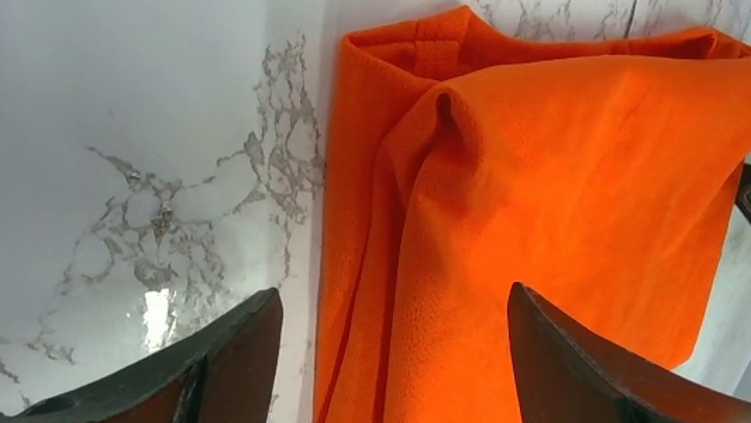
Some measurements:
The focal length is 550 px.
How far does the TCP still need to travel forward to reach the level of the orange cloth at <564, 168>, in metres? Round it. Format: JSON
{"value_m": 0.05}
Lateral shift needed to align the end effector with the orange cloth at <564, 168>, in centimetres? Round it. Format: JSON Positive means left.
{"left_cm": -5}
